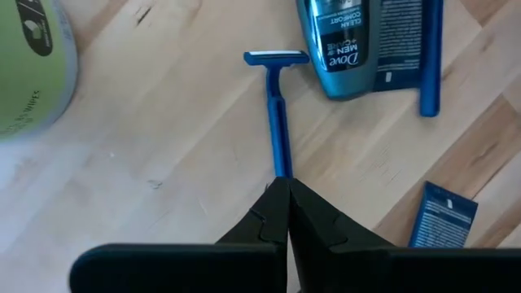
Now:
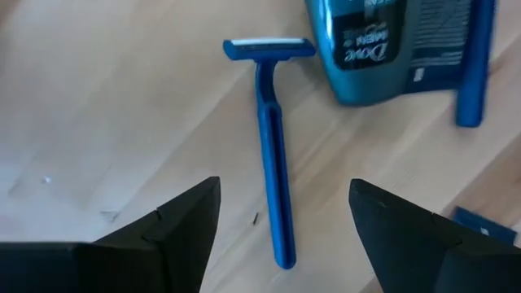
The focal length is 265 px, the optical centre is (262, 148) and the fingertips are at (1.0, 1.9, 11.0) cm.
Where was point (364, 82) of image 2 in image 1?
[344, 80]
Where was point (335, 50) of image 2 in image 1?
[323, 58]
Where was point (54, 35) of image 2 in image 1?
[124, 51]
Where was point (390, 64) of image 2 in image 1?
[361, 67]
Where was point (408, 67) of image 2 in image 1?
[376, 70]
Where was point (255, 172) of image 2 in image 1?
[264, 152]
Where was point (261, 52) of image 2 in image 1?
[271, 60]
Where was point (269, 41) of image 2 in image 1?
[276, 52]
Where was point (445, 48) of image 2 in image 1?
[406, 56]
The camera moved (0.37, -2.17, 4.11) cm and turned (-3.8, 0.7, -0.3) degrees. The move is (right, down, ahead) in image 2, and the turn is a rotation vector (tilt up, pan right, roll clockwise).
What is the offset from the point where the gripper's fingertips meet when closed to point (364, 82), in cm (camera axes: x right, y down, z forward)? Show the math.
In image 1: (344, 80)
Lens distortion: small
Without the rotation = (344, 80) rotated by (3.8, -0.7, 0.3) degrees = (342, 62)
Shift in x = 342 - 364 = -22 px
Pixels from centre = 342 - 262 = 80 px
Depth = (focal length * move right - pixels from centre * move ahead) / shift = (265 * 0.37 - 80 * 4.11) / (-22) = (98.05 - 328.8) / (-22) = -230.75 / (-22) = 10.5 cm
Right of the camera = (x - centre x) * depth / focal length = (364 - 262) * 10.5 / 265 = 4.0 cm
Down from the camera = (y - centre y) * depth / focal length = (82 - 148) * 10.5 / 265 = -2.6 cm
From the fingertips = (right, down, depth) - fingertips = (4.0, -2.6, 10.5) - (1.0, 1.9, 11.0) = (3.0, -4.5, -0.5) cm
Between the fingers? no
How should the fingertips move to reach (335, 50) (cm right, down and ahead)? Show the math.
In image 1: (323, 58)
Lens distortion: small
Without the rotation = (323, 58) rotated by (3.8, -0.7, 0.3) degrees = (322, 39)
Shift in x = 322 - 335 = -13 px
Pixels from centre = 322 - 262 = 60 px
Depth = (focal length * move right - pixels from centre * move ahead) / shift = (265 * 0.37 - 60 * 4.11) / (-13) = (98.05 - 246.6) / (-13) = -148.55 / (-13) = 11.4 cm
Right of the camera = (x - centre x) * depth / focal length = (335 - 262) * 11.4 / 265 = 3.1 cm
Down from the camera = (y - centre y) * depth / focal length = (50 - 148) * 11.4 / 265 = -4.2 cm
From the fingertips = (right, down, depth) - fingertips = (3.1, -4.2, 11.4) - (1.0, 1.9, 11.0) = (2.1, -6.1, 0.4) cm
Between the fingers? no
